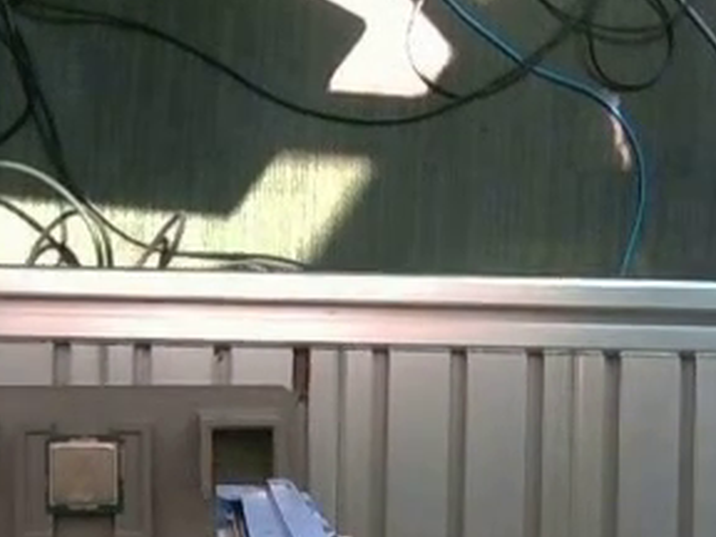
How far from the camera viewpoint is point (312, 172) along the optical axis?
1.342 metres

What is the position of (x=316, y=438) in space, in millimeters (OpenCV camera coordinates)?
(-21, 85, 487)

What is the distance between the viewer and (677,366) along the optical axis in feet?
1.701

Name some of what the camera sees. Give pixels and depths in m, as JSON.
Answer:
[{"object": "small chip", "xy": [85, 473], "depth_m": 0.448}]

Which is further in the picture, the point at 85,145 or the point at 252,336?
the point at 85,145

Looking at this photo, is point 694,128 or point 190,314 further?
point 694,128

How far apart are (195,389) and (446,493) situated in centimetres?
13.7

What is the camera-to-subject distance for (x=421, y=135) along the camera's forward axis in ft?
4.490

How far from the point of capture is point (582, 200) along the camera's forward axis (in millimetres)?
1396

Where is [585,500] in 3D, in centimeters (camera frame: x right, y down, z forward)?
(11.4, 11.8, 50.4)

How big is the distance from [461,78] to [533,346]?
0.923m

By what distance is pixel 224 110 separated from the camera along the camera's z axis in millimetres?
1330

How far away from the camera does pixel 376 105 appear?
136.2cm

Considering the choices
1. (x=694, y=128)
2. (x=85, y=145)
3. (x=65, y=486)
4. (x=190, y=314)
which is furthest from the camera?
(x=694, y=128)

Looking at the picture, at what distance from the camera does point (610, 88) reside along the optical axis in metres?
1.411

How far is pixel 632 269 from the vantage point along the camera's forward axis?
1.402 m

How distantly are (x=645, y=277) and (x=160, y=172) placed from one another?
676 mm

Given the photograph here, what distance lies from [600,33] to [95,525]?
1147 mm
